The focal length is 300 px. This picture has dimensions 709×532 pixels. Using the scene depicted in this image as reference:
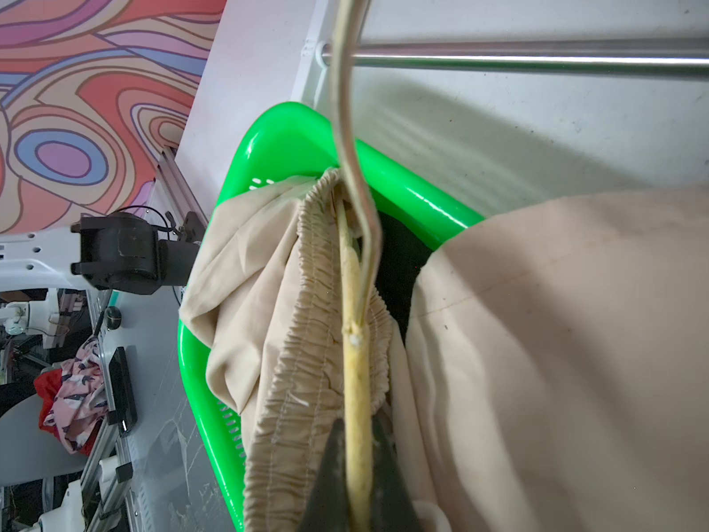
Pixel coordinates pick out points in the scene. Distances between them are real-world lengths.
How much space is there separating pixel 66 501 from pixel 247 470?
103.5 centimetres

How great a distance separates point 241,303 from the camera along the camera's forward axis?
206 millimetres

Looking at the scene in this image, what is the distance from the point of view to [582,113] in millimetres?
182

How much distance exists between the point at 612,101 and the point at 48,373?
141.9cm

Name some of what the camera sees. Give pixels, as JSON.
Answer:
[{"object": "pale yellow hanger", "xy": [353, 364]}]

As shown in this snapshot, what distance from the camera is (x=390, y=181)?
0.525 feet

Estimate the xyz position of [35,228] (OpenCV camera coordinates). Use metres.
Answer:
(-0.615, -0.067, 0.572)

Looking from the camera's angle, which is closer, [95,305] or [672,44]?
[672,44]

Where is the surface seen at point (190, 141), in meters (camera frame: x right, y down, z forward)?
(-0.303, -0.214, 0.549)

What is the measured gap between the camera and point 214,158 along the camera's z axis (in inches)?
19.12

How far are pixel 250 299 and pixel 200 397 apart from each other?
5.65 inches

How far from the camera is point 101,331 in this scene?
82.8 centimetres

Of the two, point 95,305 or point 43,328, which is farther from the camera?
point 43,328

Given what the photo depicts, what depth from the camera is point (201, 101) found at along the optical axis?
0.530 metres

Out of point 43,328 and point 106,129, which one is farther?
point 43,328

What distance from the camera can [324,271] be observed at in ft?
0.408

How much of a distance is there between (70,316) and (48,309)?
0.076 metres

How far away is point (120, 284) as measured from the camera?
0.363m
